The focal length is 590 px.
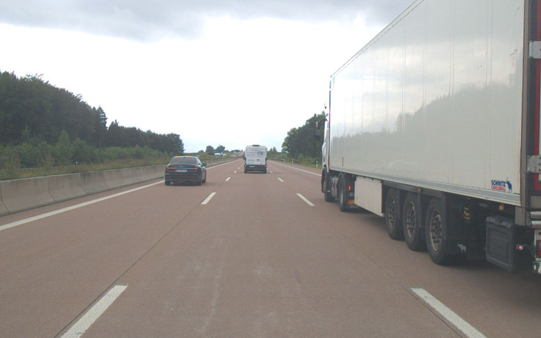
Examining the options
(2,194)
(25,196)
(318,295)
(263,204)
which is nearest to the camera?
(318,295)

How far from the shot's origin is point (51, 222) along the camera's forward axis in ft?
43.7

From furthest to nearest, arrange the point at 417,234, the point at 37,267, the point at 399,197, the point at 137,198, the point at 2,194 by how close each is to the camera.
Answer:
the point at 137,198
the point at 2,194
the point at 399,197
the point at 417,234
the point at 37,267

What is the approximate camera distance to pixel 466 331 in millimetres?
5432

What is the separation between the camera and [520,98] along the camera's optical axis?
589 centimetres

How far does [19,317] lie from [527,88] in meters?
5.30

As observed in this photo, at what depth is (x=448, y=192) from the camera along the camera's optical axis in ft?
26.9

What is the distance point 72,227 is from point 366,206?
23.7 ft

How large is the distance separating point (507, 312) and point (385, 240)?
16.2 ft

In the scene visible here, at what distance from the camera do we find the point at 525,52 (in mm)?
5813

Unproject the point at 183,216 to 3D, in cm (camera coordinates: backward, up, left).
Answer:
(-1502, -114, 219)

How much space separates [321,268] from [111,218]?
7.63 meters

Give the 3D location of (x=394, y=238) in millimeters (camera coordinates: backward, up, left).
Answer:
(-11464, -1269, -2370)

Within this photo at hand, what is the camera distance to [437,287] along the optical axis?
7062 mm

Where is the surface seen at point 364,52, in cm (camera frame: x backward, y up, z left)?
(-1371, 257, -217)

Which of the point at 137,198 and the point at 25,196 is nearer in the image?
the point at 25,196

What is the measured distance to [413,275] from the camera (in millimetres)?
7772

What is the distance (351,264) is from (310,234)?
11.0 feet

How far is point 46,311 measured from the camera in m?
5.83

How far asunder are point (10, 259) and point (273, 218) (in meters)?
7.30

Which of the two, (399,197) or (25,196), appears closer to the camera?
(399,197)

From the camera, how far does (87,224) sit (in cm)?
1294

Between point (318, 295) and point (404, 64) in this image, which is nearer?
point (318, 295)
